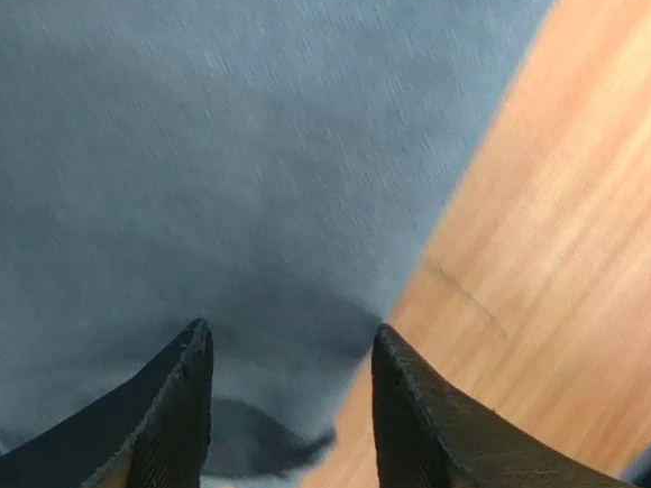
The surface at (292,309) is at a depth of 14 cm.
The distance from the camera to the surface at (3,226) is 11 cm.
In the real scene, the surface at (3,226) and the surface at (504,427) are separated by 8 cm, point to point.
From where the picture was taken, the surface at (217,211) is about 12 cm away.
